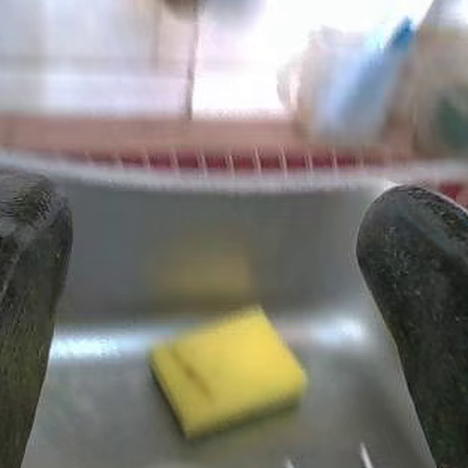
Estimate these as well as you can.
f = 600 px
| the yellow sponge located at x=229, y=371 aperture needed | 3.9 inches |
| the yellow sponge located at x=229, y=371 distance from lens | 16.5 inches |
